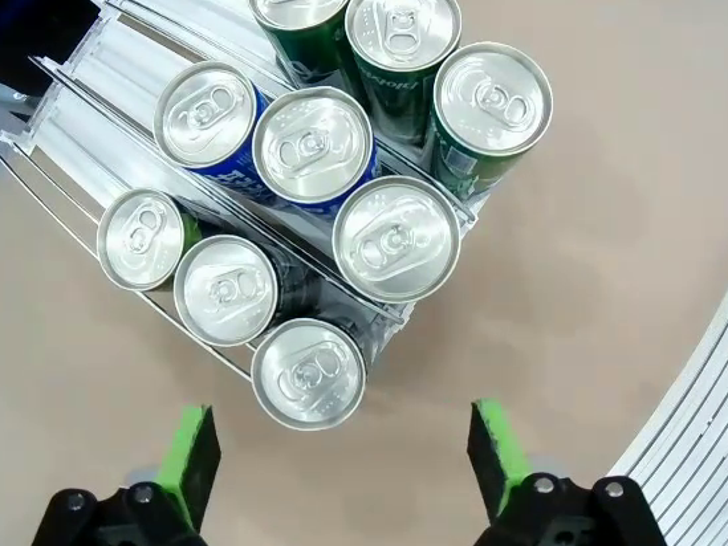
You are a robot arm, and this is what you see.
Input: Measure the straight-line distance from point (x=179, y=526) to point (x=153, y=502). In centimetres, please. Tell me briefly.
Output: Best guess: 1.1 cm.
Input: Looking at this photo, what's the depth of point (x=570, y=102) (centimetres)? Tell me briefly.
Output: About 32.1 cm from the camera.
Input: Please report the distance between the lens and point (x=174, y=223). In centimetres, please. Tell me briefly.
Output: About 21.7 cm.
Input: Would you say point (x=153, y=502) or point (x=690, y=441) is farther from the camera? Answer in a sentence.
Output: Point (x=690, y=441) is more distant.
